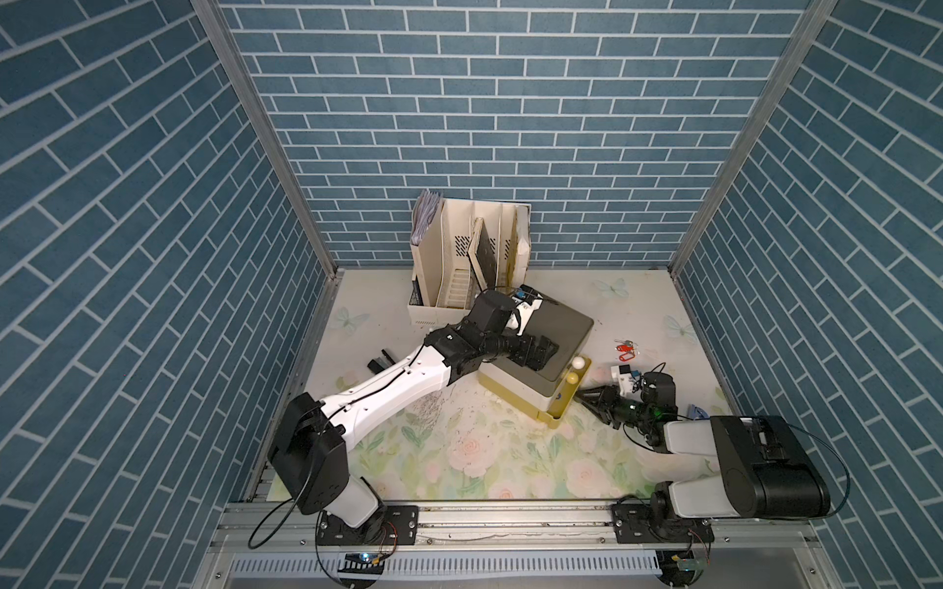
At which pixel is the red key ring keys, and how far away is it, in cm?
(627, 346), 104.9 cm
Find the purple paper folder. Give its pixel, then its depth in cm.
(427, 205), 96.5 cm
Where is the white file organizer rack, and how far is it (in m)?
(468, 248), 0.993 m
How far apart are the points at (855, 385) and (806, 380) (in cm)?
10.2
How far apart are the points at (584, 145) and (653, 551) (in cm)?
93.7
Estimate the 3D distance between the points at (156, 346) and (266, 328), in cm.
30.7
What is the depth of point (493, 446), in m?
0.862
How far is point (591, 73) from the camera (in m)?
0.811
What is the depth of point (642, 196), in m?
1.060
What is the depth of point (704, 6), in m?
0.723
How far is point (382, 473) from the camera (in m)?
0.825
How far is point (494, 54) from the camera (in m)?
0.779
